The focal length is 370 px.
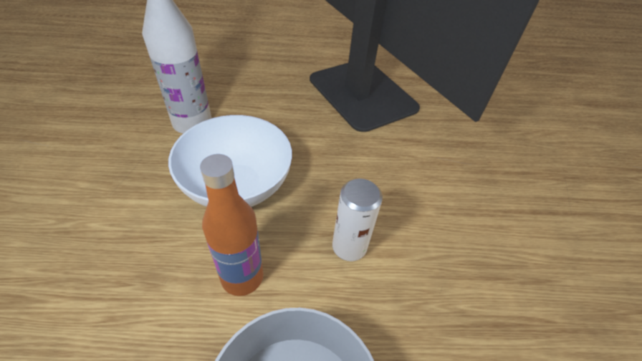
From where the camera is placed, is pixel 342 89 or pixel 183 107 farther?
pixel 342 89

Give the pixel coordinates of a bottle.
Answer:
(230, 228)

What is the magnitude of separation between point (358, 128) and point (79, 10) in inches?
33.21

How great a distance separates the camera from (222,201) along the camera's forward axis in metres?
0.364

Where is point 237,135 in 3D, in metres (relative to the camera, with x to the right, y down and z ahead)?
(-0.149, -0.081, 0.655)

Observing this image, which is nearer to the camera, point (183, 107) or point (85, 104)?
point (183, 107)

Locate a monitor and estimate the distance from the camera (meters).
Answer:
(428, 46), 0.592 meters

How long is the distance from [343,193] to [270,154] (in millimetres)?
230

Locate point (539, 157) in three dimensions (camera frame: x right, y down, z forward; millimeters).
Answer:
(426, -45, 717)

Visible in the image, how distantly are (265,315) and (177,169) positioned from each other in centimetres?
29.9

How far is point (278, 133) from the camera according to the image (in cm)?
62.4

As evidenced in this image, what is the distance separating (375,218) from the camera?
472 mm

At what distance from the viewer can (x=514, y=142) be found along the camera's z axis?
74.1cm

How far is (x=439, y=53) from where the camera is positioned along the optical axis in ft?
1.892

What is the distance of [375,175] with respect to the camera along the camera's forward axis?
661 millimetres

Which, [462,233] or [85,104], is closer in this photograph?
[462,233]

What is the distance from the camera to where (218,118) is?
631 millimetres

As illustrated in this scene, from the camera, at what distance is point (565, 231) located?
60.4cm

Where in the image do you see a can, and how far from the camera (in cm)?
[356,218], 45.8 cm

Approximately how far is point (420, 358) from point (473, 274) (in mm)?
154

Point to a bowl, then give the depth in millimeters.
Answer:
(246, 149), 660 millimeters
